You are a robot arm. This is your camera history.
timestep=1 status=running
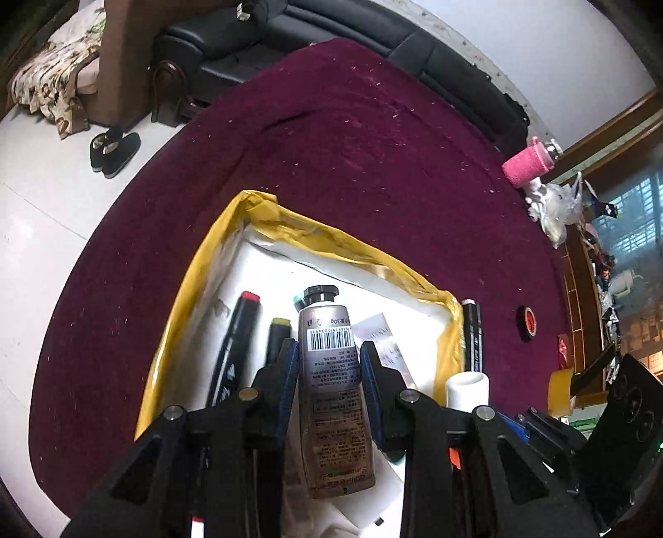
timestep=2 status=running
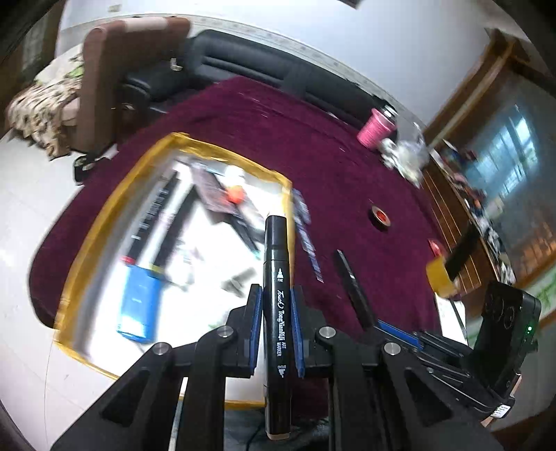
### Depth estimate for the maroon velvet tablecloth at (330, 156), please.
Estimated at 0.495 meters.

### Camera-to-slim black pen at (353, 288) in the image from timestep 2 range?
About 0.181 meters from the camera.

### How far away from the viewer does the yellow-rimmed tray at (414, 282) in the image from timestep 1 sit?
Roughly 0.169 meters.

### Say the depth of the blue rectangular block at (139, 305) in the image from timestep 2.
Roughly 0.139 meters from the viewpoint.

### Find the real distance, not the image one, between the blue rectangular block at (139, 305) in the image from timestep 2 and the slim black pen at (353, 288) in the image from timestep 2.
Looks like 0.184 meters.

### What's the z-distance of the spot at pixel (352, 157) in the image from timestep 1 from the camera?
0.236 meters from the camera.

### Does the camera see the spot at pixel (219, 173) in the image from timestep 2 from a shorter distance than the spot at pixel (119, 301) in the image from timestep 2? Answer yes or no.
no

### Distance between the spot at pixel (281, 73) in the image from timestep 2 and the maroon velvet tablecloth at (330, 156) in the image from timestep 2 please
I'd say 1.147 meters.

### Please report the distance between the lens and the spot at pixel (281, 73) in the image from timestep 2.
The camera is 1.172 meters from the spot at pixel (281, 73) in the image from timestep 2.

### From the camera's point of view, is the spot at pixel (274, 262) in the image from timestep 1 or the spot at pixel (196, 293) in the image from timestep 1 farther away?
The spot at pixel (274, 262) in the image from timestep 1 is the more distant one.

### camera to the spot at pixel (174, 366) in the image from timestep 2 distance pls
0.061 meters or so.

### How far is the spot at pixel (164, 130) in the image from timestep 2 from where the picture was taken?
0.298 meters or so.

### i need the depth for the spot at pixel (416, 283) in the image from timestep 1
About 0.170 meters from the camera.

